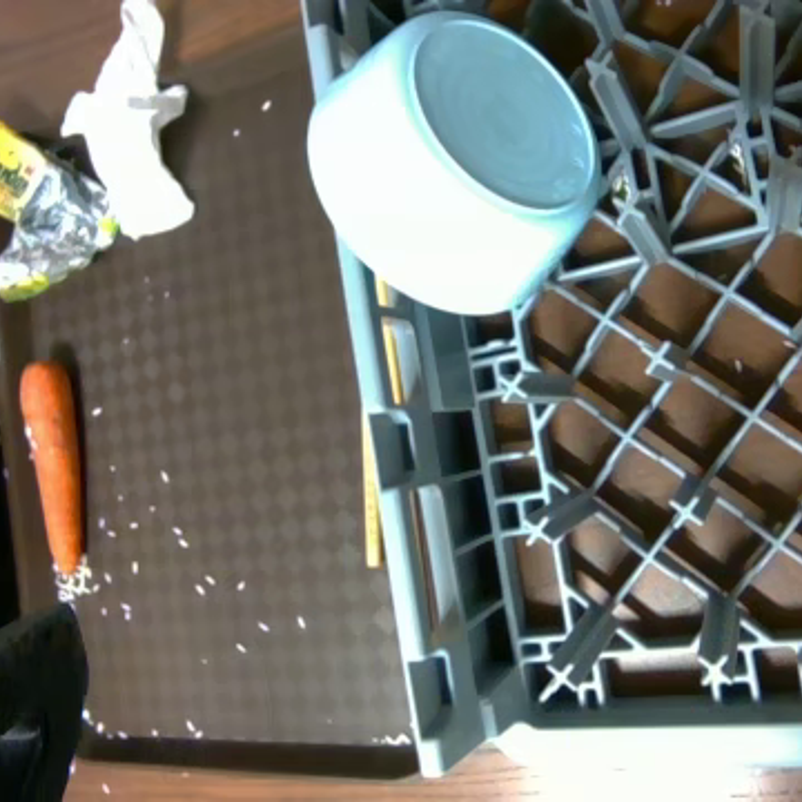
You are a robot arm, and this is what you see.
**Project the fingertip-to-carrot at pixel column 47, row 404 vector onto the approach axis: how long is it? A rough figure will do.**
33 cm.

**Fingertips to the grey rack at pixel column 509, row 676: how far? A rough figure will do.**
26 cm.

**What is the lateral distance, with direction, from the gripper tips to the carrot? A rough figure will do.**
26 cm to the left.

